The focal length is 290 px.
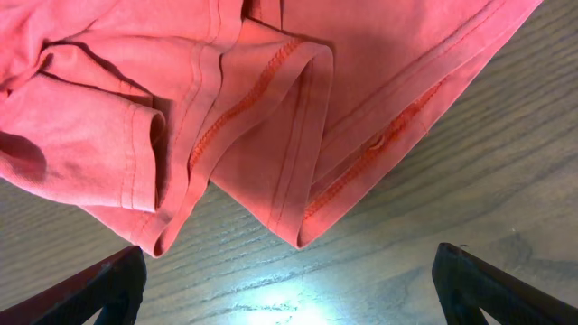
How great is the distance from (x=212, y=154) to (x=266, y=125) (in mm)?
35

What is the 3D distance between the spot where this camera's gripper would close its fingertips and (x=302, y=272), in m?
0.079

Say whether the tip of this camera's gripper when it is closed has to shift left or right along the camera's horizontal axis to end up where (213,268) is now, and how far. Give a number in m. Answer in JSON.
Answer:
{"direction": "left", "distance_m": 0.043}

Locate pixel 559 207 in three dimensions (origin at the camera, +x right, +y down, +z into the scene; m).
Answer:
(0.146, 0.025, 0.155)

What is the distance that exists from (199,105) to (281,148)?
5.5 cm

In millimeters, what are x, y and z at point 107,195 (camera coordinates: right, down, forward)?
(-100, 19, 162)

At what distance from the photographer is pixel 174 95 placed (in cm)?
17.6

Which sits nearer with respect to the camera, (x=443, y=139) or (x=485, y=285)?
(x=485, y=285)

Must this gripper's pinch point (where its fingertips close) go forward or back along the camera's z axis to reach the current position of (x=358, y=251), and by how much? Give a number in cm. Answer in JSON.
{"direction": "forward", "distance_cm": 7.1}

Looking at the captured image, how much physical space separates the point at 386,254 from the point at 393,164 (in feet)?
0.165

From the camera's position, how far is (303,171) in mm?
162

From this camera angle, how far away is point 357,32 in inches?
6.64

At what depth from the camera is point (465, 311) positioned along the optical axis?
0.082 m

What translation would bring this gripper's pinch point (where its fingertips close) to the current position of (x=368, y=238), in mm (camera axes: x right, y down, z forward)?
(47, 9, 70)

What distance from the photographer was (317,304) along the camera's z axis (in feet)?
0.544

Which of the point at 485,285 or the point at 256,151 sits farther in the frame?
the point at 256,151

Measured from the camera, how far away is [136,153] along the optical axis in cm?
16.3

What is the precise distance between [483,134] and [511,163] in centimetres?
2.2

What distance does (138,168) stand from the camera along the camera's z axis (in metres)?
0.162

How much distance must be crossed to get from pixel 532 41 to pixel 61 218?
0.993 feet

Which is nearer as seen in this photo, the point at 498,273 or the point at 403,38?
the point at 498,273

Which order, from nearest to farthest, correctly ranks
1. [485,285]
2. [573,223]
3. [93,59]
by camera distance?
[485,285], [573,223], [93,59]

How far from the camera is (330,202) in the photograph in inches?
6.50

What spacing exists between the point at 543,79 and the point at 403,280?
0.445 feet

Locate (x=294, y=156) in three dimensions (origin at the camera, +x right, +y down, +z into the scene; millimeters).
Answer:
(5, -3, 163)

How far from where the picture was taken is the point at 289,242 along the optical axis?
0.159 m

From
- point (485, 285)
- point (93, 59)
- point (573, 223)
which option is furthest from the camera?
point (93, 59)
